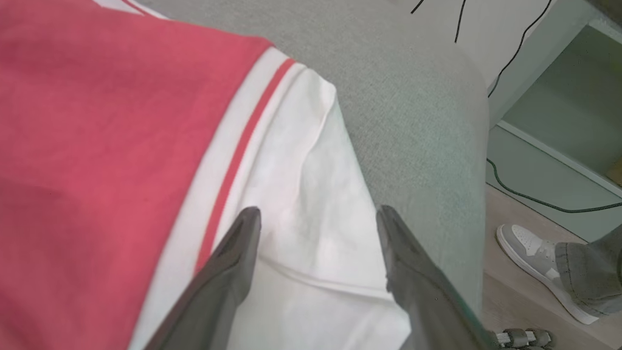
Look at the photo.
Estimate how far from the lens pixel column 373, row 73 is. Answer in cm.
Close to 23.5 cm.
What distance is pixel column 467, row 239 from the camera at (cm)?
17.1 cm.
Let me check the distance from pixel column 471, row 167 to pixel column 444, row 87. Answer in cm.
Somewhere around 8.9 cm.
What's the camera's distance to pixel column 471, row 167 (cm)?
Roughly 21.0 cm from the viewpoint.
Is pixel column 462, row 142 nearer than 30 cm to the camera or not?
Yep
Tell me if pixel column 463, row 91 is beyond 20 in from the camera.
Nope
